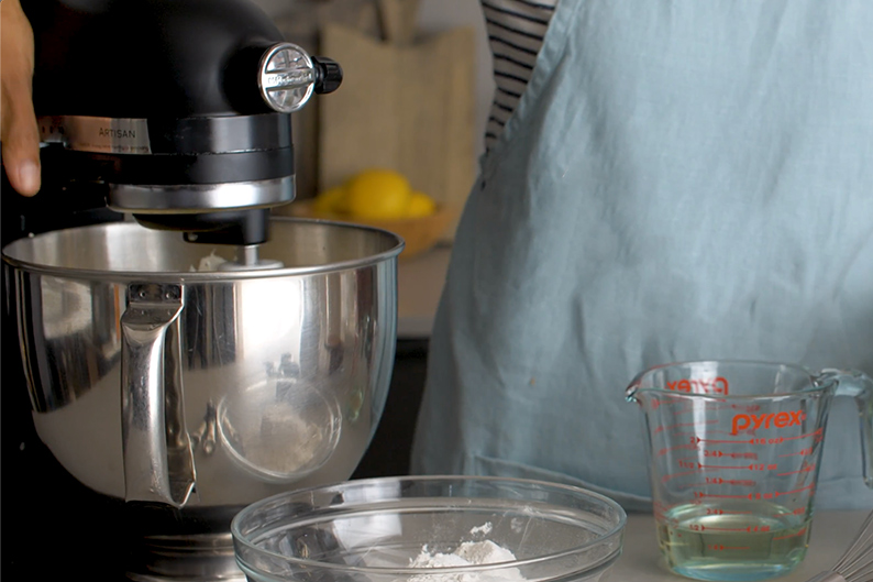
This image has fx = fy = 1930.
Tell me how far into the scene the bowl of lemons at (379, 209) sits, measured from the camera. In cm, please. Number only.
190.0

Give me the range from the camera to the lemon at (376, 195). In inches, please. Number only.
75.1

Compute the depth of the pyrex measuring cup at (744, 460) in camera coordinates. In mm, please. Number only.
1076

